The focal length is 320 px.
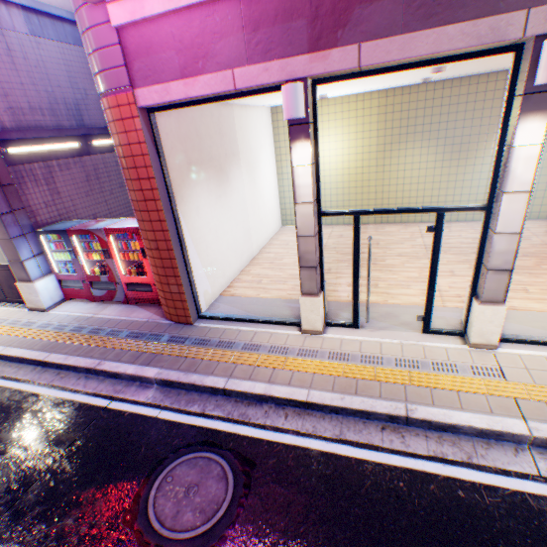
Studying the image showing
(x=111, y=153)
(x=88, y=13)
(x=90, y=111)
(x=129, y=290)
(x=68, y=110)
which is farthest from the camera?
(x=111, y=153)

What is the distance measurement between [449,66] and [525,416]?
6611 millimetres

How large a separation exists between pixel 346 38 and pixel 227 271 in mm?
5724

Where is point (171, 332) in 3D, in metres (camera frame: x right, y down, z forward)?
(-2.22, 1.30, 6.79)

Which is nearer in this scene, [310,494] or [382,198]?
[310,494]

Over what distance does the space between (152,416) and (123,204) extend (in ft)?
28.0

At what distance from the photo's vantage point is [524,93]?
3944 millimetres

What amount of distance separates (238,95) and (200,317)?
4469mm

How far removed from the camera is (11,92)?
7.76 metres

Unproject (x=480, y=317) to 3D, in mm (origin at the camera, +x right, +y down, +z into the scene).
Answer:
(3298, 723, 5128)

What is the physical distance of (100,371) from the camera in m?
5.90

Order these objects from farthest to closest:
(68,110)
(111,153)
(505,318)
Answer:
(111,153)
(68,110)
(505,318)

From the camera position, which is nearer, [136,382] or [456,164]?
[136,382]

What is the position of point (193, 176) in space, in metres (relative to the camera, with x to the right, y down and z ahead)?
(-1.75, -2.08, 6.96)

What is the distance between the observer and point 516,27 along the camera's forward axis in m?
3.72

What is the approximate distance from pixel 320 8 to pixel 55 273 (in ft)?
28.1

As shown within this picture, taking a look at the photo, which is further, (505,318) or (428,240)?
(428,240)

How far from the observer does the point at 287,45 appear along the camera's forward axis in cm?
439

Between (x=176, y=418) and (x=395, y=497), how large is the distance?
3218 mm

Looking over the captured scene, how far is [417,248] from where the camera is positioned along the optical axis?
9725 millimetres

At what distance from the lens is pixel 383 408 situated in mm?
4394

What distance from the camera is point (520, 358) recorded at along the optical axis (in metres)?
5.04

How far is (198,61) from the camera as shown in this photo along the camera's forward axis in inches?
189
